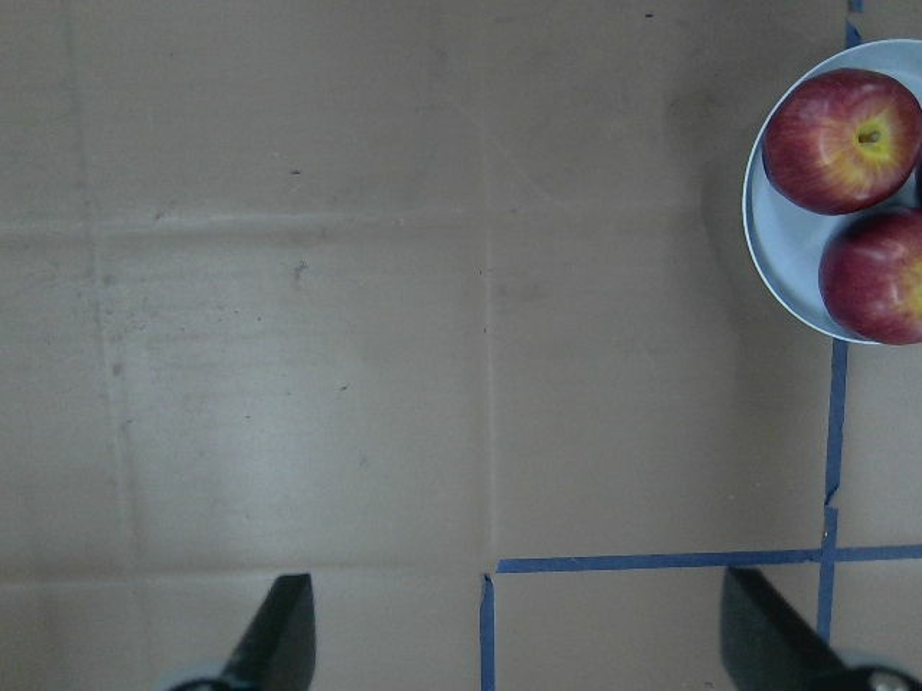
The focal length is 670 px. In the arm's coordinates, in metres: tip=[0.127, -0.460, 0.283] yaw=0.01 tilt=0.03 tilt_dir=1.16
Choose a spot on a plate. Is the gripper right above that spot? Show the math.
Plate: at (788, 236)
Spot straight below the gripper: (481, 401)
Offset right in the image ≈ 0.195 m
Offset up in the image ≈ 0.102 m
Image right, in the arm's axes = (cos(yaw), sin(yaw)) = (cos(0.01), sin(0.01)) = (1.000, 0.010)
Image up, in the arm's axes = (-sin(yaw), cos(yaw)) = (-0.010, 1.000)
Move = offset right × image right + offset up × image up = 0.195 × (1.000, 0.010) + 0.102 × (-0.010, 1.000) = (0.194, 0.104) m
Target = tip + move = (0.127, -0.460) + (0.194, 0.104) = (0.321, -0.356) m
Length of the move = √(0.194² + 0.104²) = 0.220 m
Lined up (within 0.02 m)? 0.220 ≥ 0.02, so no
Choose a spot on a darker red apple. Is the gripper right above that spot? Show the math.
Darker red apple: at (843, 137)
Spot straight below the gripper: (481, 401)
Offset right in the image ≈ 0.190 m
Offset up in the image ≈ 0.148 m
Image right, in the arm's axes = (cos(yaw), sin(yaw)) = (cos(0.01), sin(0.01)) = (1.000, 0.010)
Image up, in the arm's axes = (-sin(yaw), cos(yaw)) = (-0.010, 1.000)
Move = offset right × image right + offset up × image up = 0.190 × (1.000, 0.010) + 0.148 × (-0.010, 1.000) = (0.189, 0.150) m
Target = tip + move = (0.127, -0.460) + (0.189, 0.150) = (0.316, -0.310) m
Length of the move = √(0.189² + 0.150²) = 0.241 m
Lined up (within 0.02 m)? 0.241 ≥ 0.02, so no
